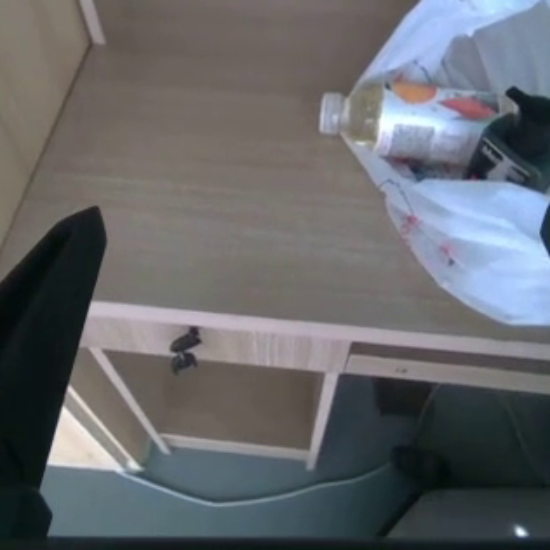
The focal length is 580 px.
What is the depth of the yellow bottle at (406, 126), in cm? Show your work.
True span: about 6.8 cm
Edge pixels: (404, 157), (411, 84)
Apparent span = sqrt((411 - 404)^2 + (157 - 84)^2) = 73 px
Depth = focal length * true span / apparent span = 580 * 6.8 / 73 = 54.0 cm
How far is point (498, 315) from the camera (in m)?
0.457
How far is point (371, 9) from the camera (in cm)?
72.0
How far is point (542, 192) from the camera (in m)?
0.464
